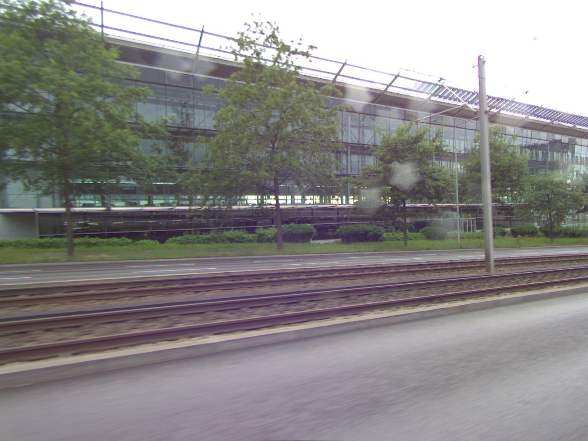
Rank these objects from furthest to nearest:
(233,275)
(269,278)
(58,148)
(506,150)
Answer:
(506,150)
(58,148)
(233,275)
(269,278)

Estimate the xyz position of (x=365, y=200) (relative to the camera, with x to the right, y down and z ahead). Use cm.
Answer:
(585, -157, 2950)

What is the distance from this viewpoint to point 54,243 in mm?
24519

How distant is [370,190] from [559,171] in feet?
76.9

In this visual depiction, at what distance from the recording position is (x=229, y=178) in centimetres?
2080

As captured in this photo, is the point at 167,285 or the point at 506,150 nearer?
the point at 167,285

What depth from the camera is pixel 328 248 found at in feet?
84.2

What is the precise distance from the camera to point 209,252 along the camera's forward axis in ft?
70.3

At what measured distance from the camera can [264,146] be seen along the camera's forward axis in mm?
20473

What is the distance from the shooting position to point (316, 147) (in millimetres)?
22475

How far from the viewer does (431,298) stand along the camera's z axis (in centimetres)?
753

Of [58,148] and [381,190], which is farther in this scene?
[381,190]

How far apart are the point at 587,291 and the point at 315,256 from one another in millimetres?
13322

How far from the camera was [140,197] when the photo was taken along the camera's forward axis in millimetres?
33438

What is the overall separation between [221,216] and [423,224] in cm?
2658

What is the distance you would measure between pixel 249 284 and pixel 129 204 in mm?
27414

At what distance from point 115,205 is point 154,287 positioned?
82.0ft

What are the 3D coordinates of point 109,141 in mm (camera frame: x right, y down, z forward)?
(-9743, -4019, 19407)

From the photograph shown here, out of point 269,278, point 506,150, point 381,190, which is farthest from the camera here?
point 506,150

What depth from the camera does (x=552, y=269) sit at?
1274 cm

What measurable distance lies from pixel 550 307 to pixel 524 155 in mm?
31747

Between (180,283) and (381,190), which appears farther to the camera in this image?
(381,190)

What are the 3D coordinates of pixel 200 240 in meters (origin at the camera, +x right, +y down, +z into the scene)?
(-7.44, 1.50, 28.94)
